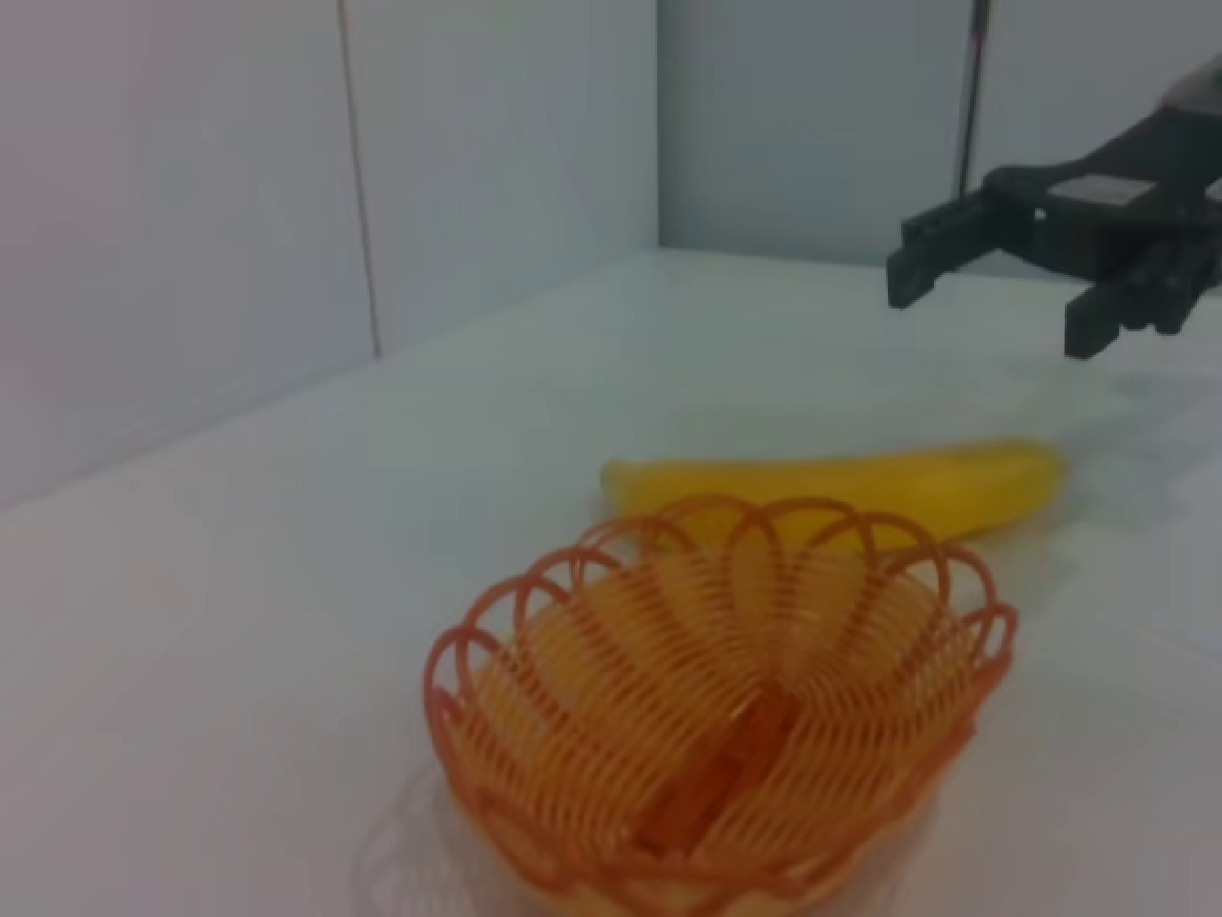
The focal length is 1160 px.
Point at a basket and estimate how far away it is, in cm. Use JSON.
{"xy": [680, 730], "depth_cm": 31.8}
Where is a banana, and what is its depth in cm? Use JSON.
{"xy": [969, 488], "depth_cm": 44.1}
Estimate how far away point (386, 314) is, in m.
0.704
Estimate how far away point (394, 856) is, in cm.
29.4
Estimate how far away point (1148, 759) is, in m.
0.322
